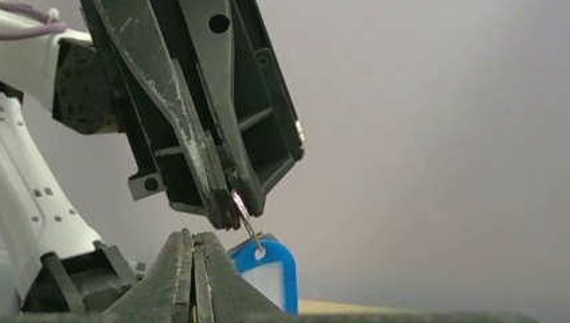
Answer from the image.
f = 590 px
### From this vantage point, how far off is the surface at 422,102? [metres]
0.775m

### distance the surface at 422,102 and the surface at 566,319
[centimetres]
39.0cm

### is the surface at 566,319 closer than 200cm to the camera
yes

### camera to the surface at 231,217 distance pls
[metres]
0.189m

